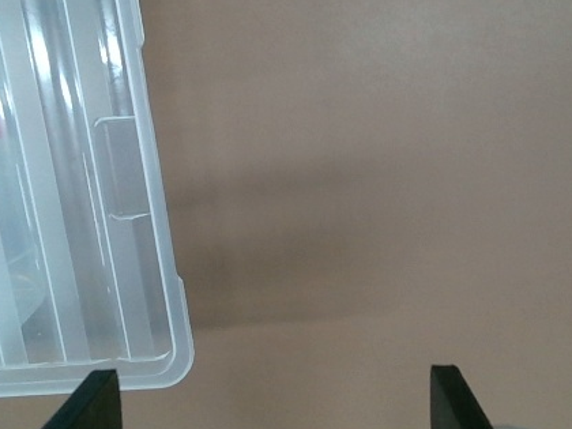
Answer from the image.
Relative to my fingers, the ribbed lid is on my left.
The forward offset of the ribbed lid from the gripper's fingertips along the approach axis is 32.1 cm.
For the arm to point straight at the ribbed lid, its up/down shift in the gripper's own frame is 4.9 cm up.
